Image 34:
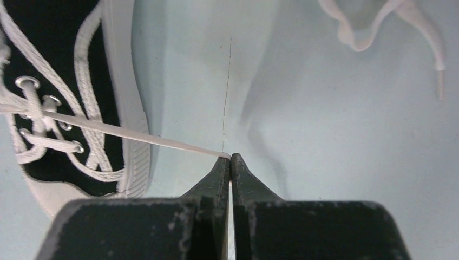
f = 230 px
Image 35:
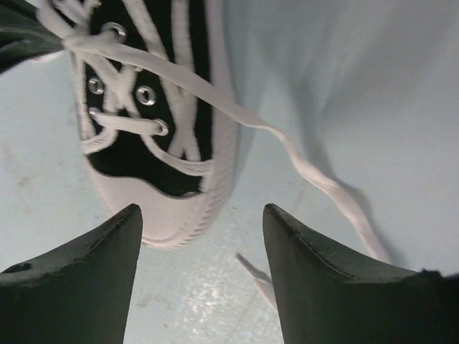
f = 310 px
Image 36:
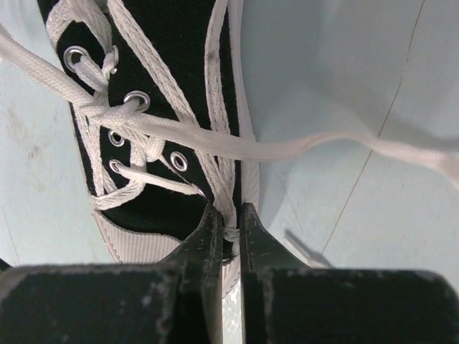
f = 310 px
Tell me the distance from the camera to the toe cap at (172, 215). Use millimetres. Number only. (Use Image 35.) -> 167
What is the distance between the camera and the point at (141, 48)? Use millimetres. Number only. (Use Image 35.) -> 119
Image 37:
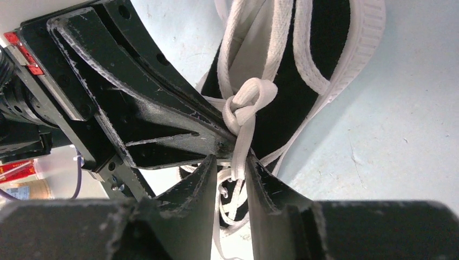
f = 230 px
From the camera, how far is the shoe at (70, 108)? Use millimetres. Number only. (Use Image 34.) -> 132
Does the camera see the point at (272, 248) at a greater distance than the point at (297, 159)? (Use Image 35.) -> Nope.
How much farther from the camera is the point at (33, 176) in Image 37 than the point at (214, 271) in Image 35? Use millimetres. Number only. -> 556
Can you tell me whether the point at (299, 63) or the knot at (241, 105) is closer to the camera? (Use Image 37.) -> point at (299, 63)
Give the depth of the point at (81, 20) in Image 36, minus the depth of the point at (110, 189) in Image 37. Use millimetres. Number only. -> -299
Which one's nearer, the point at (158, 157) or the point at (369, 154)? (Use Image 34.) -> point at (369, 154)
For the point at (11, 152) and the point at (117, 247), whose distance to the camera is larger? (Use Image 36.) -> point at (11, 152)
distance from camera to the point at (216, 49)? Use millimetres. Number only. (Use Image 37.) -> 221
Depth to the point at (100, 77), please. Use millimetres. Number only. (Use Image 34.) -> 136
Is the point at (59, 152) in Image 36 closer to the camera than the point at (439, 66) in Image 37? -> Nope.
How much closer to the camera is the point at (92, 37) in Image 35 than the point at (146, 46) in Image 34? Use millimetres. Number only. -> 46
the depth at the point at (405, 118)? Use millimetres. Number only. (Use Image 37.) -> 142
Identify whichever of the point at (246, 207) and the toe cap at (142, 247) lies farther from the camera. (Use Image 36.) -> toe cap at (142, 247)
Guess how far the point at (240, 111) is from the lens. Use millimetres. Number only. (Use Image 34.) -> 162
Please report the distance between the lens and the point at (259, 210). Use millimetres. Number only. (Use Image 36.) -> 172
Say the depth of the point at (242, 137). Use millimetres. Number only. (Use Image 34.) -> 167
